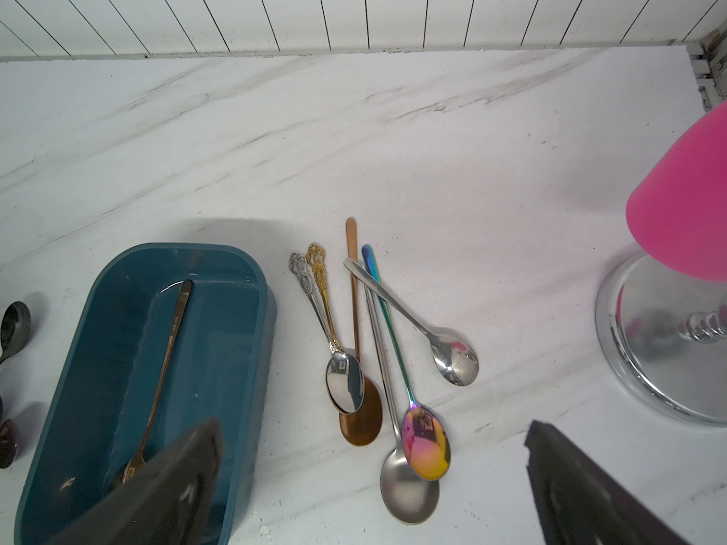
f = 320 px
From the end effector fingertips to the silver spoon @ column 454, row 354 it is 22.9 cm.
